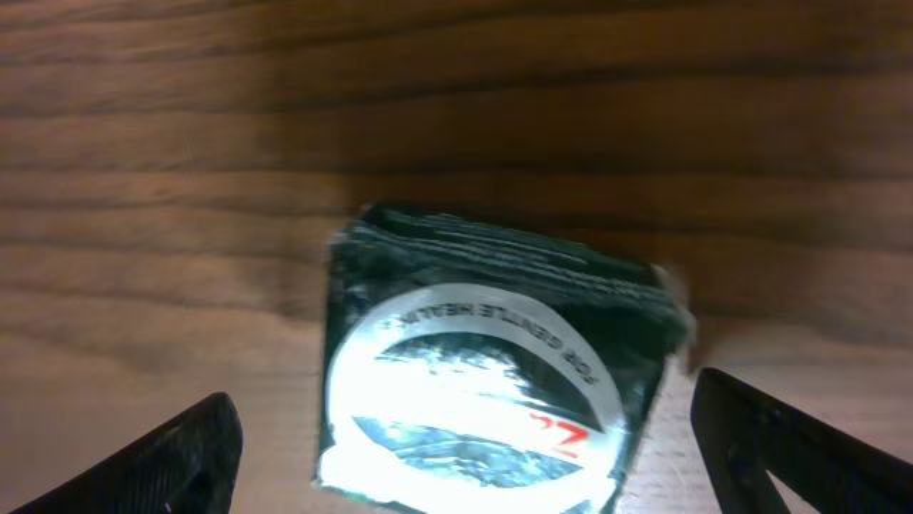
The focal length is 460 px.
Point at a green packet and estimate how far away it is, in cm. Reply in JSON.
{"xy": [505, 334], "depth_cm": 8.7}
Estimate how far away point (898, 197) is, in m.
0.09
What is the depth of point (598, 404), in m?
0.09
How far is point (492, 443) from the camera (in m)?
0.09
